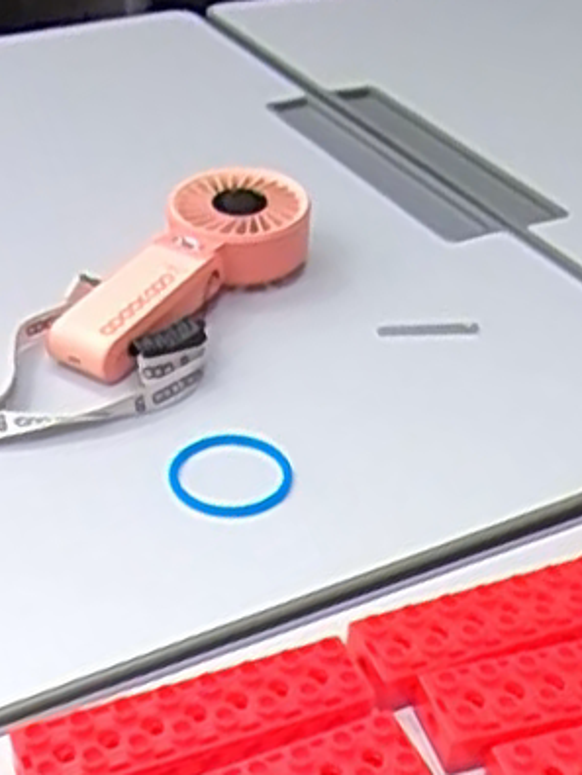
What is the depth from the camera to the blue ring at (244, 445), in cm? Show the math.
Opposite edges: (167, 476), (293, 476)
True span across the view ≈ 5.8 cm
Span in pixels = 293 - 167 = 126 px
Focal length ≈ 1200 px
Distance from the camera = focal length * true span / span in pixels = 1200 * 5.8 / 126 = 55.2 cm
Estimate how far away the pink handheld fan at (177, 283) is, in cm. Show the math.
Opposite edges: (47, 352), (308, 194)
True span across the view ≈ 16.7 cm
Span in pixels = sqrt((308 - 47)^2 + (352 - 194)^2) = 305 px
Distance from the camera = focal length * true span / span in pixels = 1200 * 16.7 / 305 = 65.7 cm
